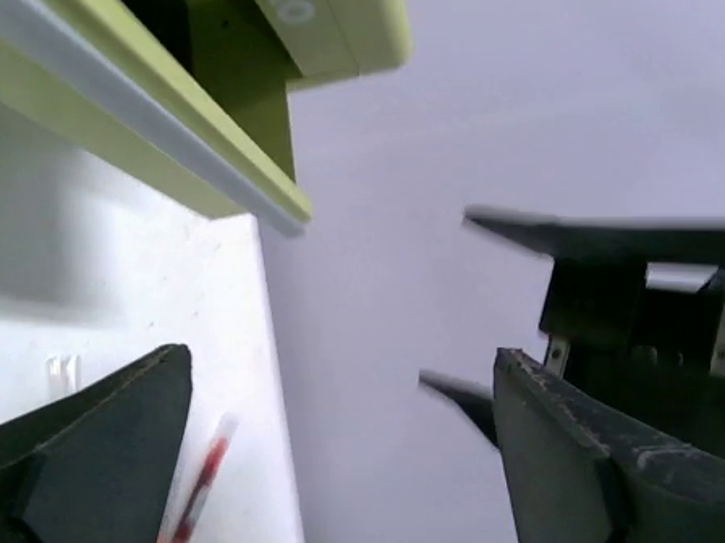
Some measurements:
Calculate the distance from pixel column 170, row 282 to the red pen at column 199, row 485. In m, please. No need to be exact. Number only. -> 0.15
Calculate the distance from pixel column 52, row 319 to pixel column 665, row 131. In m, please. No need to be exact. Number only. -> 0.63
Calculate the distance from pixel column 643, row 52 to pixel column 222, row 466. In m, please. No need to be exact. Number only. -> 0.61
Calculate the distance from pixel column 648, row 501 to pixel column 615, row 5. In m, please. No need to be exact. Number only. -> 0.76
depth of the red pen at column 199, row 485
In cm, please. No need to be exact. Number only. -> 45
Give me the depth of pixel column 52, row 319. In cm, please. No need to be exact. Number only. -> 33
